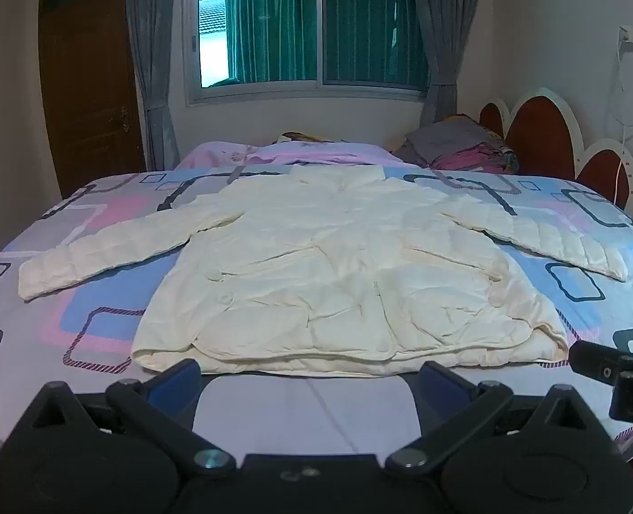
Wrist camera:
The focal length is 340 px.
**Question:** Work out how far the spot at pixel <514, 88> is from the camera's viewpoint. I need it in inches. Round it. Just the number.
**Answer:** 69

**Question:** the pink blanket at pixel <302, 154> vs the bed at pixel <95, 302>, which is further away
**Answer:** pink blanket

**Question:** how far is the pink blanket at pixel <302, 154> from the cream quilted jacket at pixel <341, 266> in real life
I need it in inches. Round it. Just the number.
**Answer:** 30

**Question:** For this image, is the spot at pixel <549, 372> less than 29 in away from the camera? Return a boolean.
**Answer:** true

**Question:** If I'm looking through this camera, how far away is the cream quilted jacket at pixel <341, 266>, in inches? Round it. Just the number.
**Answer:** 19

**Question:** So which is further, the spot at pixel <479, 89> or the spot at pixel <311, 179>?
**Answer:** spot at pixel <479, 89>

